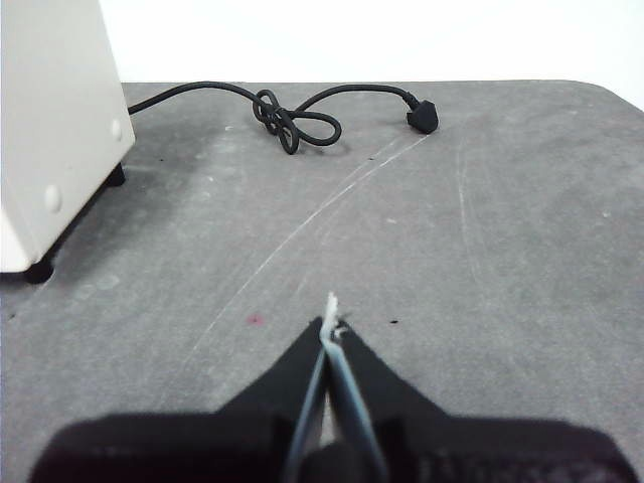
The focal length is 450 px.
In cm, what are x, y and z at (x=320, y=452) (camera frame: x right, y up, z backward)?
(-0.3, -7.7, -16.6)

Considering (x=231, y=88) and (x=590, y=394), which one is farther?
(x=231, y=88)

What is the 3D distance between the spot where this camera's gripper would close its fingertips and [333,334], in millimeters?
21

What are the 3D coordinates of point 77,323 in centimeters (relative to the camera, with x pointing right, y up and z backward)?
(-15.7, -5.2, -28.5)

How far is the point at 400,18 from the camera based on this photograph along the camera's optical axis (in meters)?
0.662

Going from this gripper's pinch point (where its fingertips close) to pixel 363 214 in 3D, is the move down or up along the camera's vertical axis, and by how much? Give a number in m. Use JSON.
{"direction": "up", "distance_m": 0.048}

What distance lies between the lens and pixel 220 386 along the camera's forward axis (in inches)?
9.69

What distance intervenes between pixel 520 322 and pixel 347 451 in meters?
0.219

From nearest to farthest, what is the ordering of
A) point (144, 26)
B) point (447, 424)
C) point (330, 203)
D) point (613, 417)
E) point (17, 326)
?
point (447, 424)
point (613, 417)
point (17, 326)
point (330, 203)
point (144, 26)

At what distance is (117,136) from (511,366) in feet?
1.194

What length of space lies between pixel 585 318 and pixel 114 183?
402 millimetres

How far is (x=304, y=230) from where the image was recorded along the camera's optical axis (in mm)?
368

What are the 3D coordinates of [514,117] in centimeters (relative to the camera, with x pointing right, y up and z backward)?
(23.2, 15.5, -57.3)

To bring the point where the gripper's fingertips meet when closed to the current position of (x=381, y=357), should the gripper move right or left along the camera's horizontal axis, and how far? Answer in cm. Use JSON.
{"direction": "right", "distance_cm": 3.0}

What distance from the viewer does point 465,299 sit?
300 mm

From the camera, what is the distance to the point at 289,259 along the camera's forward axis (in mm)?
338

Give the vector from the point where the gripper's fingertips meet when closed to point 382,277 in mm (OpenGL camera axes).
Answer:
(37, 0, -186)

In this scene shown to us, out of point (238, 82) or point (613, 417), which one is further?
point (238, 82)

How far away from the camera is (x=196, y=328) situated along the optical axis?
0.921 feet

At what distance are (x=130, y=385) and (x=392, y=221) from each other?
22.8 centimetres

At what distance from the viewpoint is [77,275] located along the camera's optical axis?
0.323 m

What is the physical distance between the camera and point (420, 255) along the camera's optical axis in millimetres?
340

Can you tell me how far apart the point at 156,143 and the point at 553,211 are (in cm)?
41.6

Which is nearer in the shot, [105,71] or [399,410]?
[399,410]

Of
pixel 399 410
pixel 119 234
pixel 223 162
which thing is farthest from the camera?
pixel 223 162

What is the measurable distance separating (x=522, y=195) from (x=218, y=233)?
26.9cm

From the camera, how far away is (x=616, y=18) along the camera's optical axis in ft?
2.150
